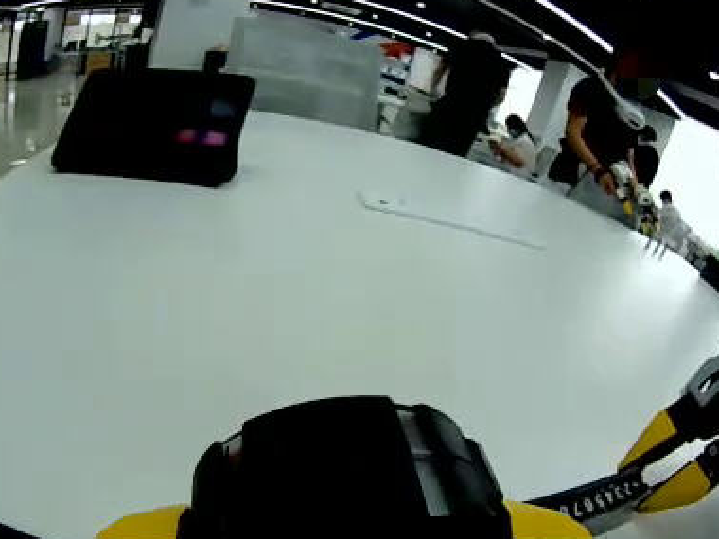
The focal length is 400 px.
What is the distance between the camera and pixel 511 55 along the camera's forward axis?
5.969 meters

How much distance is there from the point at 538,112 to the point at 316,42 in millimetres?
5786

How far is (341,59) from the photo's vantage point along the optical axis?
1080mm

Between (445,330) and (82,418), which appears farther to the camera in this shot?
(445,330)

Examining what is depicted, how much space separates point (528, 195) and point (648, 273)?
39.0cm

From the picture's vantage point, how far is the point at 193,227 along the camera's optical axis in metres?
0.337

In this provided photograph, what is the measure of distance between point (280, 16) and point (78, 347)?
7.033 meters

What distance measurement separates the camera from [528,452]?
0.211 m

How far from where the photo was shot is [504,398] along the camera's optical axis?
0.825 ft

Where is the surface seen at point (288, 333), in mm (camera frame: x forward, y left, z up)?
(248, 45, -40)

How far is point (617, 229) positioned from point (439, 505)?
4.887ft

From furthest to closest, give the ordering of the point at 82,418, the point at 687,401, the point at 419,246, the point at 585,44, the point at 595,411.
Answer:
the point at 585,44 > the point at 419,246 > the point at 595,411 > the point at 687,401 > the point at 82,418

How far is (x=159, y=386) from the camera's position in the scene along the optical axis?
18.1 cm

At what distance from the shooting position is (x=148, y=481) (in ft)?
0.444

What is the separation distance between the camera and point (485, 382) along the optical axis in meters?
0.260

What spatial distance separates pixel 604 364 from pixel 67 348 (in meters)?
0.440

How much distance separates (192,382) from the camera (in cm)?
19.0

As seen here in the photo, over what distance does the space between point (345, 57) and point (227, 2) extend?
405.8 centimetres

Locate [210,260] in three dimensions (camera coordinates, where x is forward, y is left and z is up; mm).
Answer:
(297, 115, 10)

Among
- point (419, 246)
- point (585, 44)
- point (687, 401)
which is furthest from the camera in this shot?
point (585, 44)

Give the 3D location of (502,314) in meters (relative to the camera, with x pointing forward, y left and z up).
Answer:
(0.353, -0.132, -0.039)

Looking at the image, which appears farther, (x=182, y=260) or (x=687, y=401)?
(x=182, y=260)

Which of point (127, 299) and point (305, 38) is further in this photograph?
point (305, 38)
